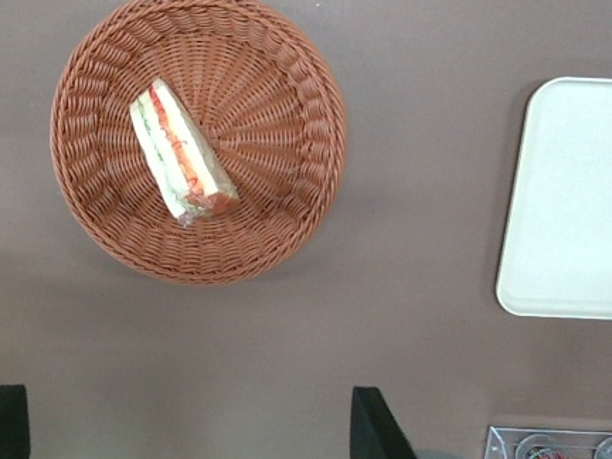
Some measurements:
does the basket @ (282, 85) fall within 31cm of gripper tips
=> no
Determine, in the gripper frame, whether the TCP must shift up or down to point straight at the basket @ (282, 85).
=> up
